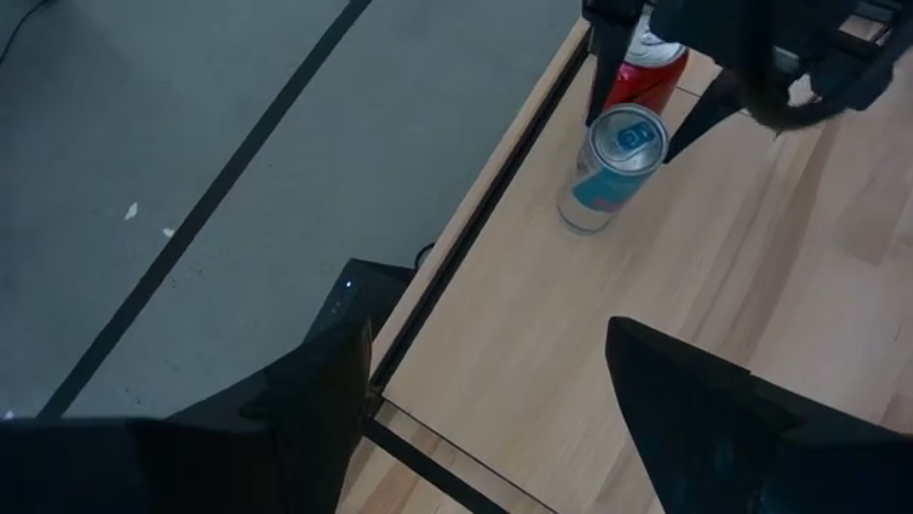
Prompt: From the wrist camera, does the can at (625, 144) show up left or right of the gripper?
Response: Right

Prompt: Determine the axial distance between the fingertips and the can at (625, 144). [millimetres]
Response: 217 millimetres

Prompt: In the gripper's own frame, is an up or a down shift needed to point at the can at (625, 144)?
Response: Up

